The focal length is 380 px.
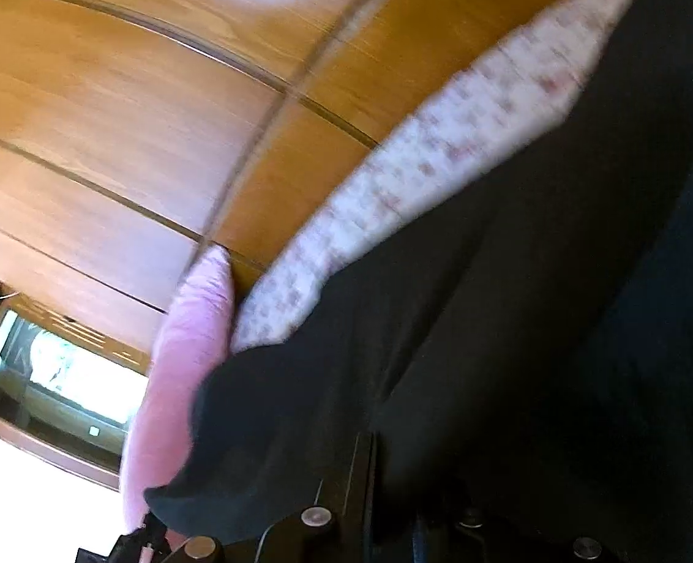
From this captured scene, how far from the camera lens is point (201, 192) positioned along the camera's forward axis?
66.8cm

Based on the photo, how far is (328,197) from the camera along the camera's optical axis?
0.642m

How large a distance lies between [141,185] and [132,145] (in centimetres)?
9.7

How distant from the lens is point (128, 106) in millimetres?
519

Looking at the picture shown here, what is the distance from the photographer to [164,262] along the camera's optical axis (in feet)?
2.787

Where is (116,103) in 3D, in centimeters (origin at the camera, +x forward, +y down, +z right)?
(51.1, -32.2, -40.0)

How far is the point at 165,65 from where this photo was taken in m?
0.464

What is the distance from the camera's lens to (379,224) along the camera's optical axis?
36.1 centimetres

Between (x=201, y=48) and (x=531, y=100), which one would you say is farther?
(x=201, y=48)

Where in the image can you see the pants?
[607, 315]

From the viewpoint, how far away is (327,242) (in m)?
0.487

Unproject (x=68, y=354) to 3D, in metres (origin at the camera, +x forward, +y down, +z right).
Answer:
(2.795, 0.539, -2.640)

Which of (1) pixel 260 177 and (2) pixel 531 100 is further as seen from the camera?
(1) pixel 260 177

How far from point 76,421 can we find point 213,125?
4.116 meters

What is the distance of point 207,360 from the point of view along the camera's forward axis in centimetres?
66.8

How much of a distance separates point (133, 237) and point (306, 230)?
1.527 ft

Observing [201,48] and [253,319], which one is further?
[253,319]

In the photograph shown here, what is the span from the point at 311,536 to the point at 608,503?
0.348ft
